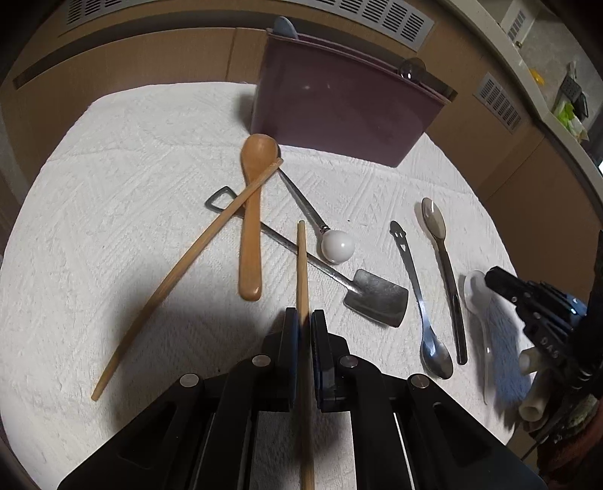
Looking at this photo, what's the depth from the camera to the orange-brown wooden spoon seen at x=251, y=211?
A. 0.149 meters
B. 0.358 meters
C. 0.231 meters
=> A
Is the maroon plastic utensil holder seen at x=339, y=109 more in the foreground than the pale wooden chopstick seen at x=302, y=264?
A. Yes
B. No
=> B
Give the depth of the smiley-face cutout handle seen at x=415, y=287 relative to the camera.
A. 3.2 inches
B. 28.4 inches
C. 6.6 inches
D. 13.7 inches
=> C
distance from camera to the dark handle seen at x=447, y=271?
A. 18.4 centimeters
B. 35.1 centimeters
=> A
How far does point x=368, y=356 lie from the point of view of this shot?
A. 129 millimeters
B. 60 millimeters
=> A
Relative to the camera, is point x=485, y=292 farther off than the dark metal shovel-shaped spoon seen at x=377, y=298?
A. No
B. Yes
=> B
